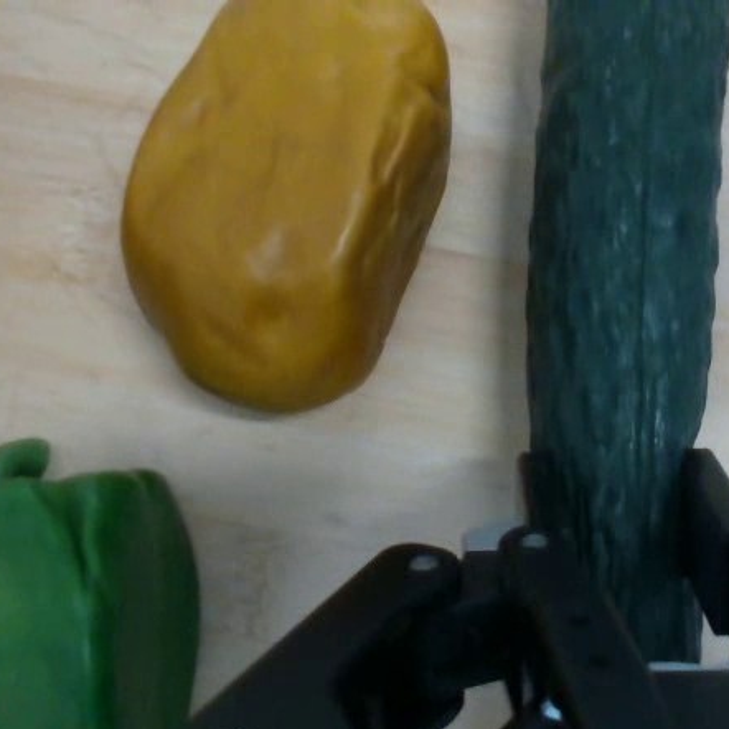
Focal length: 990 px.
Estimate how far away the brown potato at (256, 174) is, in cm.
20.5
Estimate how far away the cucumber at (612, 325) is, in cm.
19.5
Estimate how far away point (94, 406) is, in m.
0.23
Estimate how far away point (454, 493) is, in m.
0.23
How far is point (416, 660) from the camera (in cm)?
13.9
